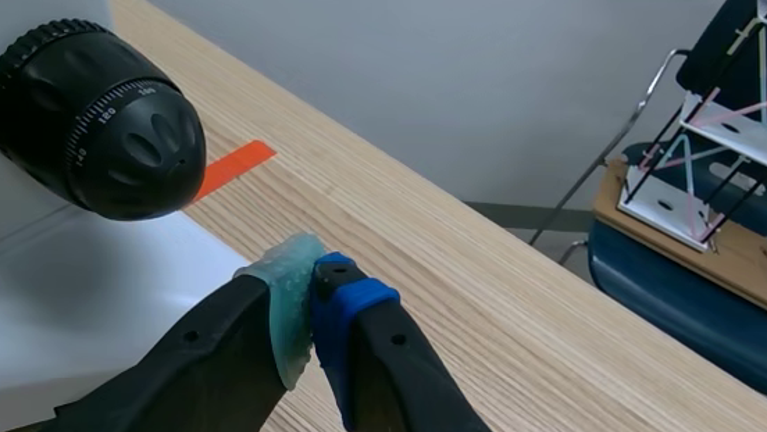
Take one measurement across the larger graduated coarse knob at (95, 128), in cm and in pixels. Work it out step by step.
Actual size ≈ 5.3 cm
Edge pixels: (49, 190), (147, 60)
Size in the image = √((147 - 49)² + (190 - 60)²) = 163 px
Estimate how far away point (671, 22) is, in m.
1.030
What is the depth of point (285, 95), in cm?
43.9
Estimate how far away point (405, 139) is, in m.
1.233
